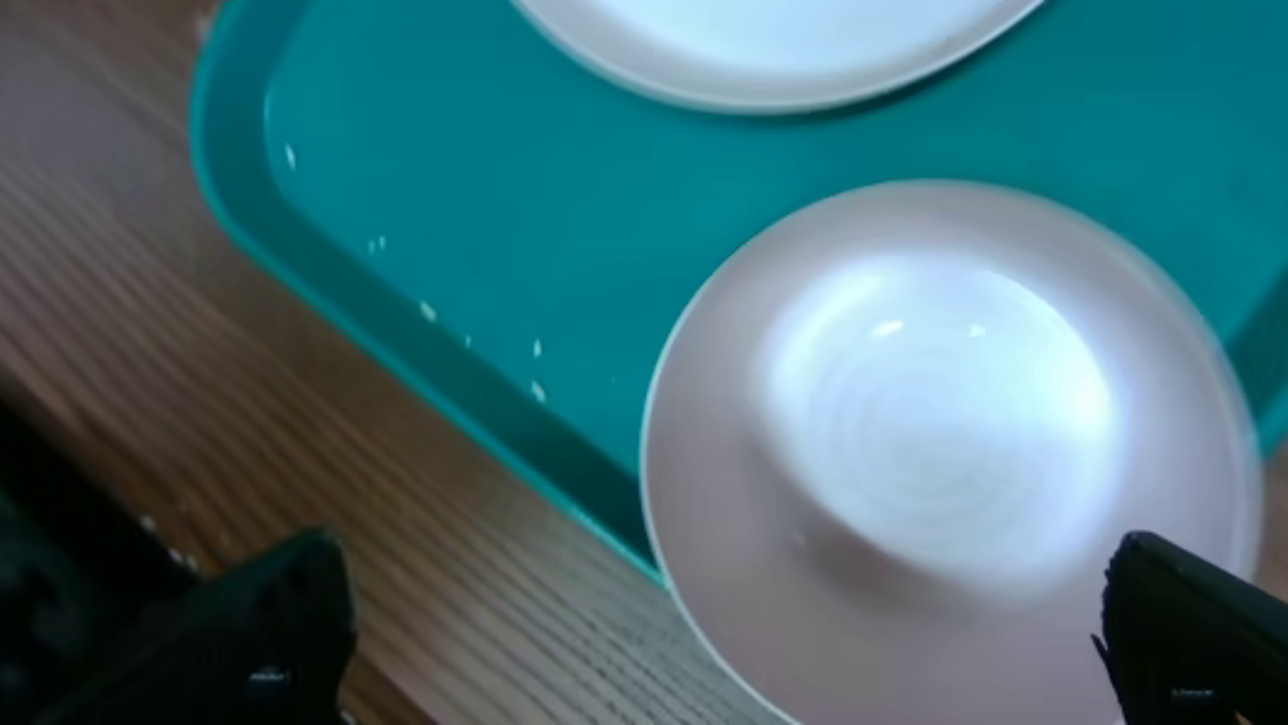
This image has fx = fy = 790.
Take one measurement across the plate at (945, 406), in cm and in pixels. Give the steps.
Real size ~ 12.5 cm
Edges: (642, 452), (1255, 452)
Apparent size = 1255 - 642 = 613 px
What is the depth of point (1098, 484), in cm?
19.2
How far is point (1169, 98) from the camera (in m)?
0.191
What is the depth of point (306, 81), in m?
0.253
